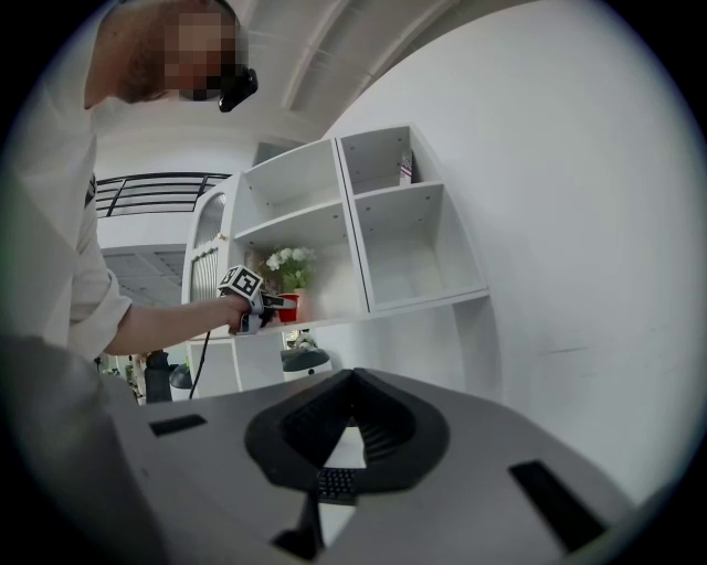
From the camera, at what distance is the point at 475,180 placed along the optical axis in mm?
342

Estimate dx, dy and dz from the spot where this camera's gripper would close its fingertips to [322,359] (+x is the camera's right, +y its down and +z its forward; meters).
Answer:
(-0.266, 0.596, 1.207)

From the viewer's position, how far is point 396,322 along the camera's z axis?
2.839ft

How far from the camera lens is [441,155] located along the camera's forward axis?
0.42m

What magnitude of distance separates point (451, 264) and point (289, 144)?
13.453 feet

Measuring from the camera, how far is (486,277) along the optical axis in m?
0.33

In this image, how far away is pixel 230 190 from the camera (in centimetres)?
51.8

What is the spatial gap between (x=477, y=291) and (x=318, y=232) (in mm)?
502

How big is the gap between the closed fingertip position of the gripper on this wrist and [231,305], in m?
0.34

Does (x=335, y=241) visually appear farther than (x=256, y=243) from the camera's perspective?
Yes

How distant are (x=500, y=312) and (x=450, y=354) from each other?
0.36 meters

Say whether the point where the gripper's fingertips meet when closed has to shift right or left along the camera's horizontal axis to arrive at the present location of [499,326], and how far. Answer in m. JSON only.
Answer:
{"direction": "right", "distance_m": 0.331}

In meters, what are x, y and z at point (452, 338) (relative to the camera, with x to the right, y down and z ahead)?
(0.381, 0.219, 0.577)

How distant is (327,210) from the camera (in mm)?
453

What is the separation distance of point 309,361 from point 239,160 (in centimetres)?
354.9

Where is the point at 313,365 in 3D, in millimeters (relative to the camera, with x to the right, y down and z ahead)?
(-327, 665, 1220)

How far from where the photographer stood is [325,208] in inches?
17.41

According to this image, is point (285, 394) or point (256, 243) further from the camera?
point (256, 243)

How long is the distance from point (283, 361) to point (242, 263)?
957mm

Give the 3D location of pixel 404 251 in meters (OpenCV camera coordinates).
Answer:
(0.191, -0.118, 0.613)

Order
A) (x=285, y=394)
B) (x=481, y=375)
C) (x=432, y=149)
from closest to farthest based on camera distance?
(x=285, y=394), (x=481, y=375), (x=432, y=149)

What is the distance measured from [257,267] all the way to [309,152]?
48.0cm

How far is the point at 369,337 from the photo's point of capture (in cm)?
104.8

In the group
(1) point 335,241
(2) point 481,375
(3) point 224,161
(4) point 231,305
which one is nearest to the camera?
(4) point 231,305

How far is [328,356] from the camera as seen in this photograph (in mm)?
1371

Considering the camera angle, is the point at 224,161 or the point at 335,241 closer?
the point at 335,241

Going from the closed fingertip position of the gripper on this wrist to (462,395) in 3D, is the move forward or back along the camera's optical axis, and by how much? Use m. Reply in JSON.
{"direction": "back", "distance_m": 0.045}
